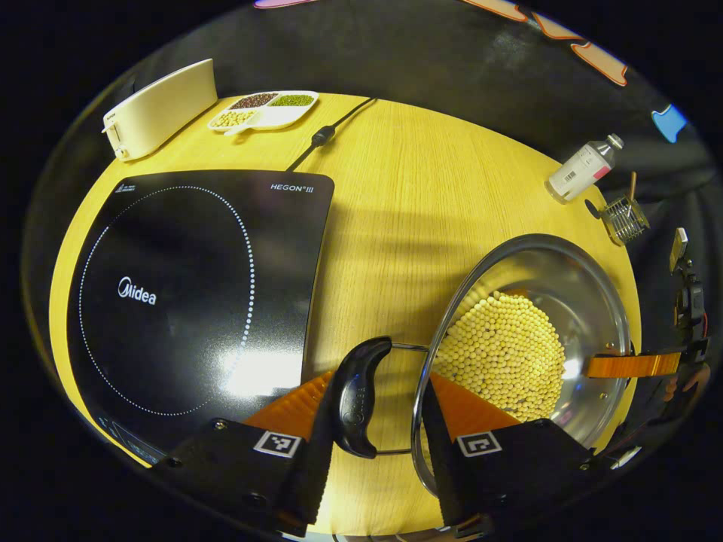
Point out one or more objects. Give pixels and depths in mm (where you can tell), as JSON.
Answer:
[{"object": "cream appliance", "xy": [158, 110]}, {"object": "bottle", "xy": [579, 170]}, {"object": "black induction cooktop", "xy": [177, 293], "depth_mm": 126}, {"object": "steel pot", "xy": [575, 279], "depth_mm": 155}, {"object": "wire basket", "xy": [626, 218]}]

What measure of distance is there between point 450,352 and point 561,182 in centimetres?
35.1

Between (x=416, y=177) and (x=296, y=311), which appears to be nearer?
(x=296, y=311)

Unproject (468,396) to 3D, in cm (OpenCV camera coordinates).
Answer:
(5.3, 7.3, 9.8)

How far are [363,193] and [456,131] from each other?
243 millimetres

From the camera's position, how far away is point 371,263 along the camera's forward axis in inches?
7.87

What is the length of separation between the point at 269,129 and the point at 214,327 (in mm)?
286

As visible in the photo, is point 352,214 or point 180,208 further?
point 352,214

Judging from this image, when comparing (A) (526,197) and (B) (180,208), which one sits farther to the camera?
(A) (526,197)

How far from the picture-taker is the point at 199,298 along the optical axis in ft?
0.420

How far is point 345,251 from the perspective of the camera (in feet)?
0.659

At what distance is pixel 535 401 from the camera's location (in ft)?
0.479

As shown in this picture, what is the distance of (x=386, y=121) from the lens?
0.946 feet

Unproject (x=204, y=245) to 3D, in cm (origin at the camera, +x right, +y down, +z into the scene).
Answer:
(-11.0, -2.0, 14.2)

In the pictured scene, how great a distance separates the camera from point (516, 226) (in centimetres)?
24.8

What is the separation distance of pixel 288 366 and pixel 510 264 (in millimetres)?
169

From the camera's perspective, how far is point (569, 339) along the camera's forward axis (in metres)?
0.172

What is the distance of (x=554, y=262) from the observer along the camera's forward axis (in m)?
0.153
